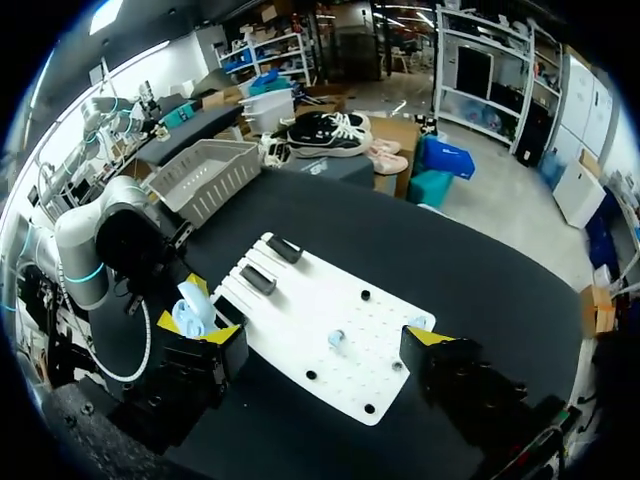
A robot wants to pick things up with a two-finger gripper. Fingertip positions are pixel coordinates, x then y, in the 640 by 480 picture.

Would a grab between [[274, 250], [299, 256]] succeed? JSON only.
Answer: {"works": false, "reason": "too_narrow"}

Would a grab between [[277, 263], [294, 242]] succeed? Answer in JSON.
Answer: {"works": true}

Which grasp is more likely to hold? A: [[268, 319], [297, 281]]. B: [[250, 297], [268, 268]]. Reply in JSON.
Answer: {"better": "B", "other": "slips"}

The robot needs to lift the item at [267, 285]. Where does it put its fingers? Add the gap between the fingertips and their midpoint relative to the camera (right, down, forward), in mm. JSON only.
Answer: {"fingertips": [[253, 296], [270, 272]], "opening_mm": 43, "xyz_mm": [-89, 47, 290]}

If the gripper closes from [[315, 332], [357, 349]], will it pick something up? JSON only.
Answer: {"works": true}

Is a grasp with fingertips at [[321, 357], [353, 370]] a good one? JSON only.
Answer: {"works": false, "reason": "misses"}

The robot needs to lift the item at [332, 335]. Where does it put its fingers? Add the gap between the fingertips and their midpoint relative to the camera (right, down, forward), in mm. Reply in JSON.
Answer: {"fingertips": [[323, 335], [349, 345]], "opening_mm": 34, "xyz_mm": [14, 106, 233]}

